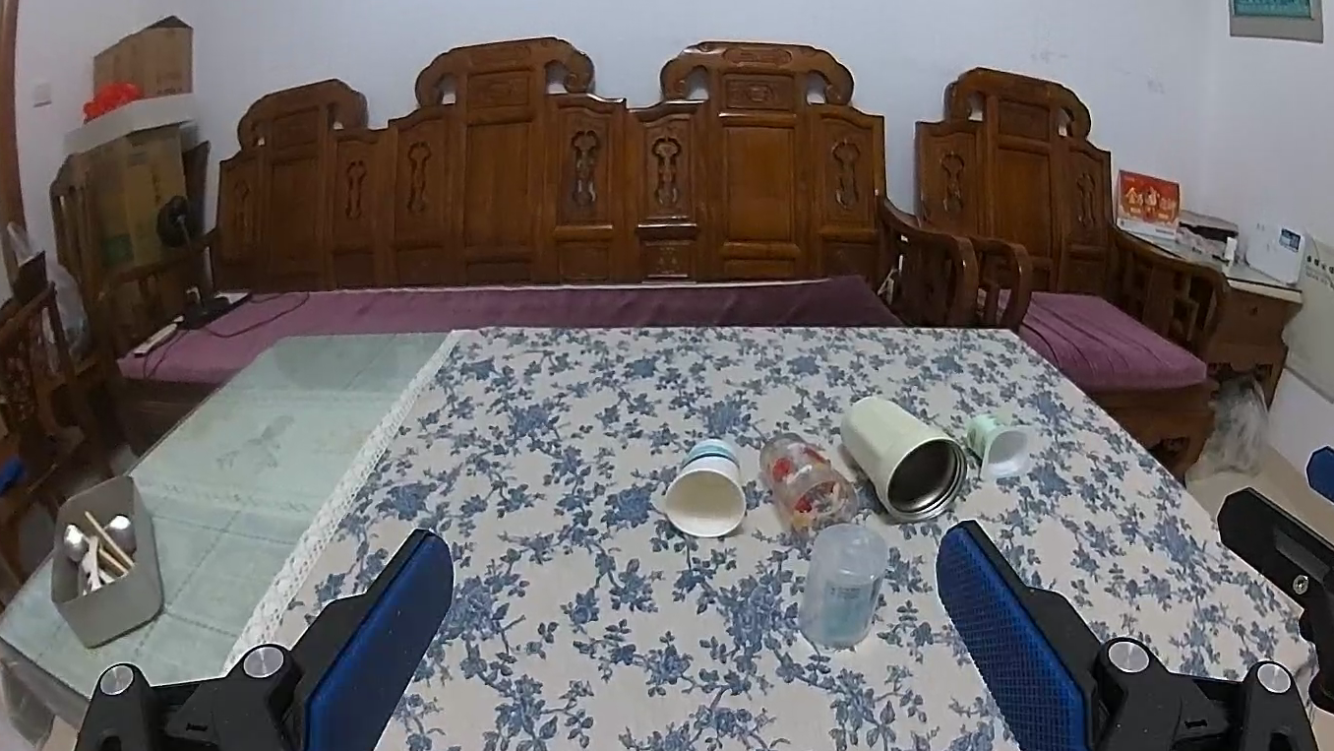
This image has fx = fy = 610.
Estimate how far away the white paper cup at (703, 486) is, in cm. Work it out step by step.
Physical size ≈ 6.9 cm
Edges: (676, 472), (745, 508)
Apparent size = √((745 − 676)² + (508 − 472)²) = 78 px
Depth = focal length × physical size ÷ apparent size = 610 × 6.9 ÷ 78 = 54.0 cm
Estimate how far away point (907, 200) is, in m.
1.659
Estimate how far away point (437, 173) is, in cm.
154.7
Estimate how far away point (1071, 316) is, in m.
1.365
